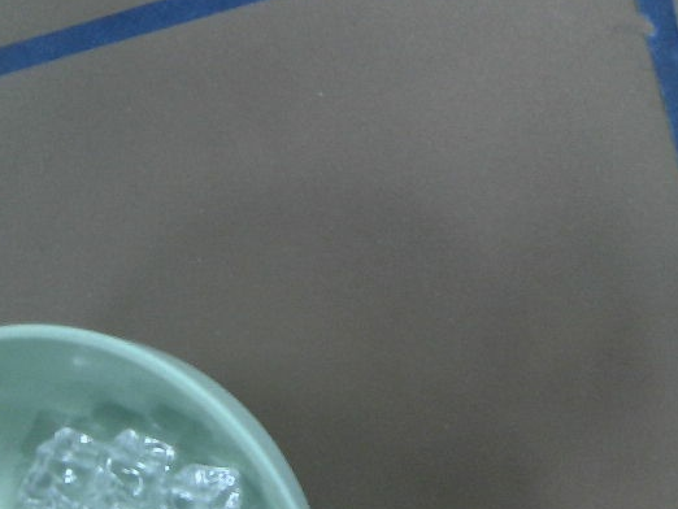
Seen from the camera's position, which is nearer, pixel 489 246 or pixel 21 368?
pixel 21 368

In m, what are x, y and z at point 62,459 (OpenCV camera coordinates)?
(-0.081, 0.060, 0.176)

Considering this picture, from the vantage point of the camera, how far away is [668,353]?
168 millimetres

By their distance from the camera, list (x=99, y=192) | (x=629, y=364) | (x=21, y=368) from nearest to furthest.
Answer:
(x=21, y=368) < (x=629, y=364) < (x=99, y=192)

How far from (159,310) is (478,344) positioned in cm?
9.8

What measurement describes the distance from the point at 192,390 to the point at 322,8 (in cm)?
12.2

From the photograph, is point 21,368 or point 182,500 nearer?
point 21,368

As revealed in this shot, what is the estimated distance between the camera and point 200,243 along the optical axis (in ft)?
0.613

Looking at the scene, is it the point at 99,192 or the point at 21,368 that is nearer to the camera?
the point at 21,368

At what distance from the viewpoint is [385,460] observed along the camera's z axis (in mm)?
177

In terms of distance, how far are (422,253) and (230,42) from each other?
0.090 m

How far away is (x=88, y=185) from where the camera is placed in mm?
193

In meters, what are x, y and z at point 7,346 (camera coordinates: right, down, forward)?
(-0.077, 0.021, 0.137)

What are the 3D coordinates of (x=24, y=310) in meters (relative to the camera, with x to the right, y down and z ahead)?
(-0.104, 0.019, 0.194)

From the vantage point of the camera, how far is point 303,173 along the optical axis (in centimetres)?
18.3

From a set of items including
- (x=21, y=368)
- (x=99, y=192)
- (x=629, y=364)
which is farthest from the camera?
(x=99, y=192)

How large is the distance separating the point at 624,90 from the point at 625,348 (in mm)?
72

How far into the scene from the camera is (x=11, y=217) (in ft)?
0.643

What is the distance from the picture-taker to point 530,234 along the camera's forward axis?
0.174 meters

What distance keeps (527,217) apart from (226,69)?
0.103 m

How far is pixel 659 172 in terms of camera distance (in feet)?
0.557

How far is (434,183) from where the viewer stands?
17.8 cm
